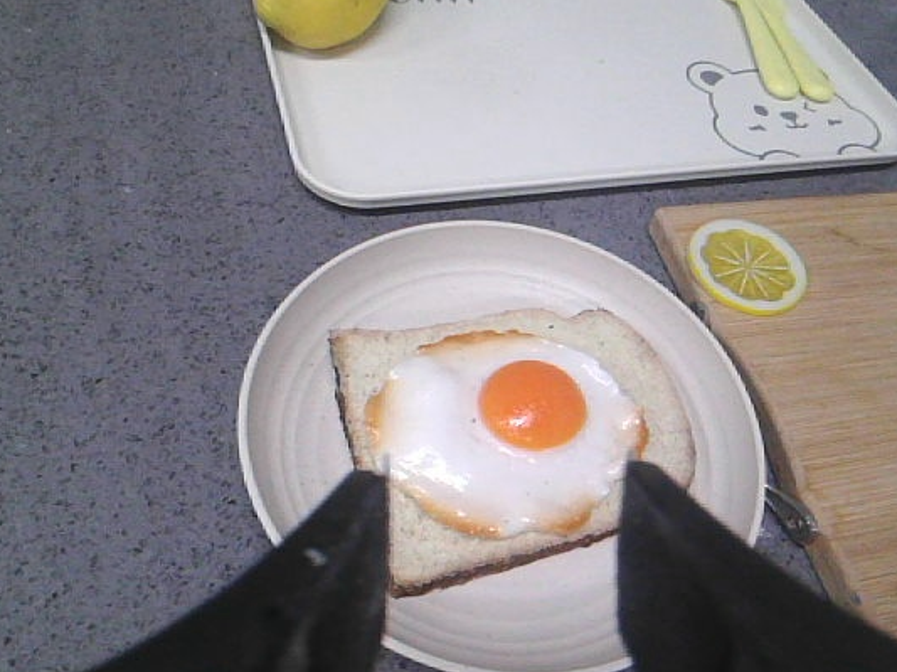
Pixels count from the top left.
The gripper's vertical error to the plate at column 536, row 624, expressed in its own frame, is 4.9 inches down.
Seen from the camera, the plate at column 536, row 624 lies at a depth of 11.4 inches.
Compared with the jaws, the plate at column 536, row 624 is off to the right.
